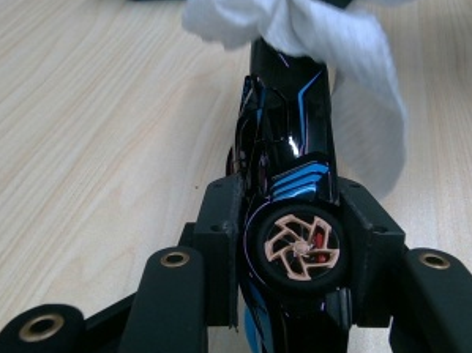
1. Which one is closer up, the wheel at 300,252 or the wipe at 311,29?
the wheel
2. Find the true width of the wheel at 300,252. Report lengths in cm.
2.1 cm
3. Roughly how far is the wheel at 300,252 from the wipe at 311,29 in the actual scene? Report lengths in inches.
2.7 in
